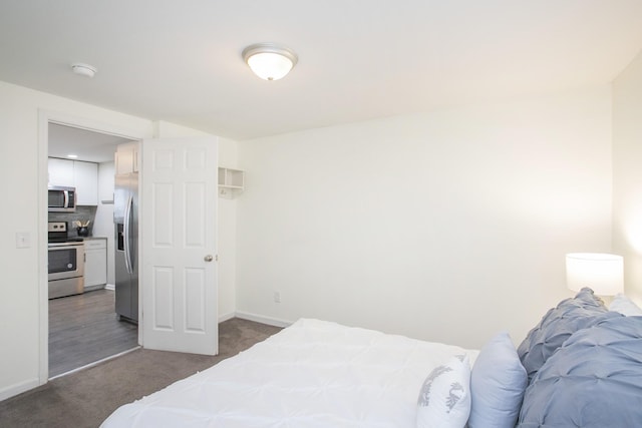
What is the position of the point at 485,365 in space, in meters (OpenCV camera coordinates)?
(0.65, 0.60, 1.29)

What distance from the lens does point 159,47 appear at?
203 centimetres

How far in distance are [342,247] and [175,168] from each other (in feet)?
6.55

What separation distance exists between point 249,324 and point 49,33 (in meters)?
3.47

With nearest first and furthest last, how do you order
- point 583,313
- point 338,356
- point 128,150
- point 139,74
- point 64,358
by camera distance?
point 583,313 < point 338,356 < point 139,74 < point 64,358 < point 128,150

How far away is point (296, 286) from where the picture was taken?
13.3 feet

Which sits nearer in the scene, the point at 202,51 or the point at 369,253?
the point at 202,51

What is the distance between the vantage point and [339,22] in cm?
176

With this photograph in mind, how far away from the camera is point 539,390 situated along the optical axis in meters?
1.01

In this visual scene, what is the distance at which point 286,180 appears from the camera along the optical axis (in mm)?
4137

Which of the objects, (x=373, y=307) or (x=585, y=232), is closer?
(x=585, y=232)

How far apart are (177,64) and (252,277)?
2.85 m

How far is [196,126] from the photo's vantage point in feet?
12.8

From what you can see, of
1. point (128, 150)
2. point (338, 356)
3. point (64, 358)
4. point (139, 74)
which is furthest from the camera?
point (128, 150)

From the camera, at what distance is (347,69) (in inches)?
91.6

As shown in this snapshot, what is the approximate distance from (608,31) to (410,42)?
1096mm

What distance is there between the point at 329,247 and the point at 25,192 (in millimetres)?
2817

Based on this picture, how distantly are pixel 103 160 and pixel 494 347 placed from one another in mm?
6991

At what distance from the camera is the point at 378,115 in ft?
11.1

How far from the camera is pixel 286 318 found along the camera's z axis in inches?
162

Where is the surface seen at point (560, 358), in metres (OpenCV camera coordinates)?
(0.77, 0.47, 1.06)

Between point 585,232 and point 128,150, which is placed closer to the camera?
point 585,232

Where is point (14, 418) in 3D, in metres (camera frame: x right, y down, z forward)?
(-2.13, 1.42, 2.27)
